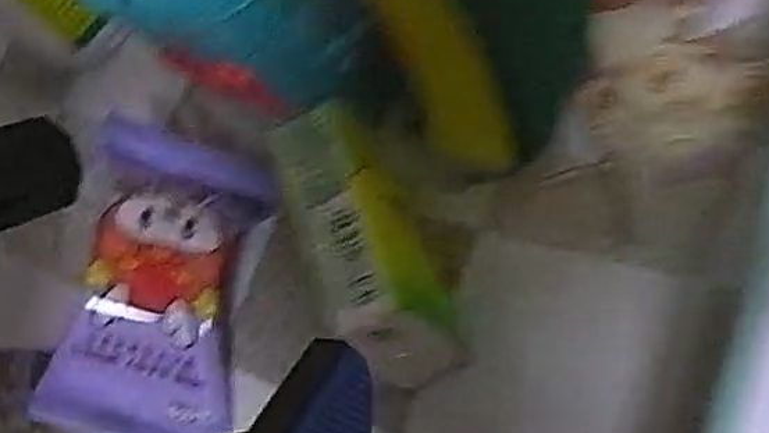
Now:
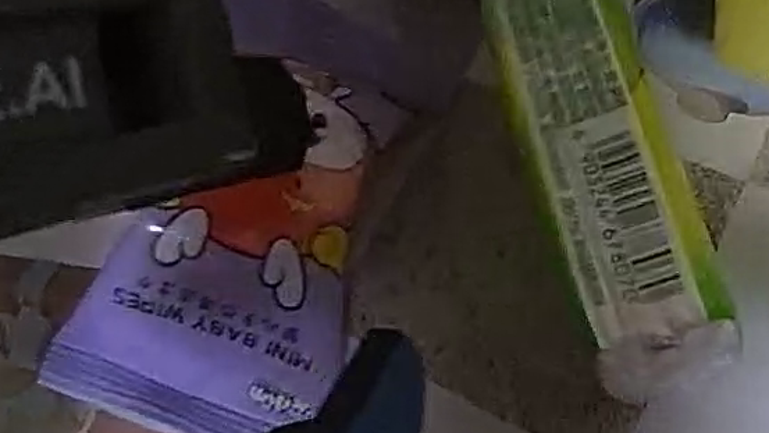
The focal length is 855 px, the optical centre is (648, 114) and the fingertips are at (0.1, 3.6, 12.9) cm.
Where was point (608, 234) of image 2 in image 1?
[337, 270]
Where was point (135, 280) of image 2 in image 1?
[84, 340]
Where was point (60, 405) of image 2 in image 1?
out of view
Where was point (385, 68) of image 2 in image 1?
[235, 180]
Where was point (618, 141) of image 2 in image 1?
[343, 212]
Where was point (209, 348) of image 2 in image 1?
[137, 381]
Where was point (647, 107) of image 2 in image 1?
[369, 189]
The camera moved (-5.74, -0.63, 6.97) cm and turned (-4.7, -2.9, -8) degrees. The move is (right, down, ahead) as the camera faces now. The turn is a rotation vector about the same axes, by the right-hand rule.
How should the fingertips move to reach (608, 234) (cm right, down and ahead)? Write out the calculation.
In image 1: (337, 270)
Lens distortion: too large to triangulate
Depth ~ 11.5 cm
Right of the camera = (x - centre x) * depth / focal length = (608 - 648) * 11.5 / 855 = -0.5 cm
Down from the camera = (y - centre y) * depth / focal length = (234 - 114) * 11.5 / 855 = 1.6 cm
From the fingertips = (right, down, depth) - fingertips = (-0.5, 1.6, 11.5) - (0.1, 3.6, 12.9) = (-0.6, -2.0, -1.4) cm
Between the fingers? no
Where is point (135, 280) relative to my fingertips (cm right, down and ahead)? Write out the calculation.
In image 1: (84, 340)
Lens distortion: too large to triangulate
Depth ~ 13.3 cm
Right of the camera ~ -9.3 cm
Down from the camera ~ 3.0 cm
From the fingertips = (right, down, depth) - fingertips = (-9.3, 3.0, 13.3) - (0.1, 3.6, 12.9) = (-9.4, -0.6, 0.4) cm
Between the fingers? no
